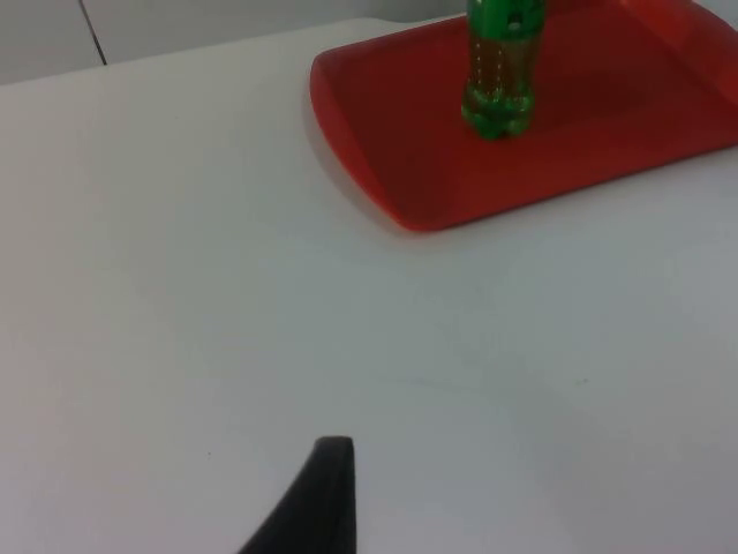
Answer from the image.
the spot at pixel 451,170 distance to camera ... 58.1 cm
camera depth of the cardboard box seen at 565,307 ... cardboard box not visible
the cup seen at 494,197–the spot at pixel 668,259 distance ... can't see any cup
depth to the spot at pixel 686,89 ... 63.8 cm
